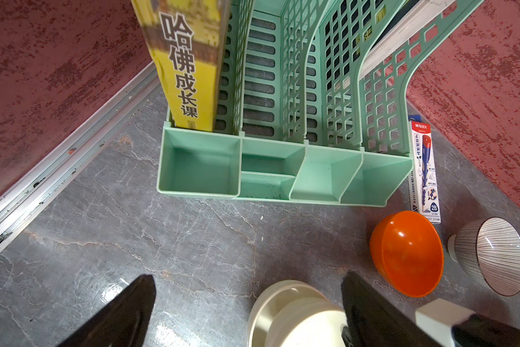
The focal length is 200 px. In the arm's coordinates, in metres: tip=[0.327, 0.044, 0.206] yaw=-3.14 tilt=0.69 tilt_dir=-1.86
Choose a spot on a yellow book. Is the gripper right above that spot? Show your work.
Yellow book: pixel (184, 27)
Spot straight below the gripper: (216, 235)
Gap right in the picture ≈ -0.034 m
Gap up in the picture ≈ 0.114 m
Picture right, in the arm's axes = (cos(yaw), sin(yaw)) = (cos(-3.14), sin(-3.14)) = (-1.000, -0.002)
Picture up, in the arm's axes = (-sin(yaw), cos(yaw)) = (0.002, -1.000)
Move = gap right × picture right + gap up × picture up = -0.034 × (-1.000, -0.002) + 0.114 × (0.002, -1.000) = (0.034, -0.114) m
Target = tip + move = (0.327, 0.044) + (0.034, -0.114) = (0.361, -0.070) m
Length of the move = √(0.034² + (-0.114)²) = 0.119 m
Lined up (within 0.02 m)? 0.119 ≥ 0.02, so no
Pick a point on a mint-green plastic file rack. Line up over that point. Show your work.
Mint-green plastic file rack: pixel (298, 162)
Spot straight below the gripper: (216, 235)
Gap right in the picture ≈ 0.095 m
Gap up in the picture ≈ 0.090 m
Picture right, in the arm's axes = (cos(yaw), sin(yaw)) = (cos(-3.14), sin(-3.14)) = (-1.000, -0.002)
Picture up, in the arm's axes = (-sin(yaw), cos(yaw)) = (0.002, -1.000)
Move = gap right × picture right + gap up × picture up = 0.095 × (-1.000, -0.002) + 0.090 × (0.002, -1.000) = (-0.095, -0.090) m
Target = tip + move = (0.327, 0.044) + (-0.095, -0.090) = (0.232, -0.046) m
Length of the move = √((-0.095)² + (-0.090)²) = 0.131 m
Lined up to begin with (within 0.02 m)? 0.131 ≥ 0.02, so no
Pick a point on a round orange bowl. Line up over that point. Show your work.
Round orange bowl: pixel (404, 243)
Spot straight below the gripper: (216, 235)
Gap right in the picture ≈ 0.320 m
Gap up in the picture ≈ -0.020 m
Picture right, in the arm's axes = (cos(yaw), sin(yaw)) = (cos(-3.14), sin(-3.14)) = (-1.000, -0.002)
Picture up, in the arm's axes = (-sin(yaw), cos(yaw)) = (0.002, -1.000)
Move = gap right × picture right + gap up × picture up = 0.320 × (-1.000, -0.002) + (-0.020) × (0.002, -1.000) = (-0.320, 0.019) m
Target = tip + move = (0.327, 0.044) + (-0.320, 0.019) = (0.007, 0.063) m
Length of the move = √((-0.320)² + 0.019²) = 0.321 m
Lined up to begin with (within 0.02 m)? 0.321 ≥ 0.02, so no
